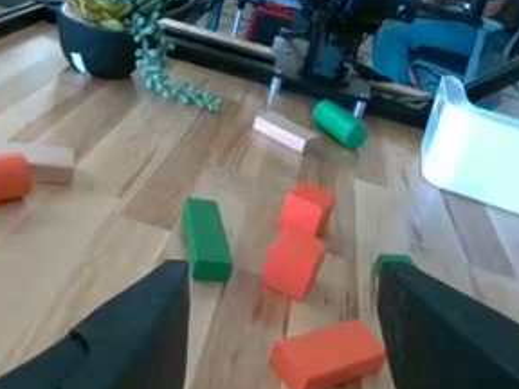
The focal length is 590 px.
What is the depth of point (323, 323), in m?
0.36
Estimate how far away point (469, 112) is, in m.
0.54
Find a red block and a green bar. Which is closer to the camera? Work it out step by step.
Red block: at (323, 357), depth ≈ 31.0 cm
Green bar: at (208, 247), depth ≈ 37.5 cm
Depths: 31.0 < 37.5
Closer: red block
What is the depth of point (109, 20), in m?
0.59
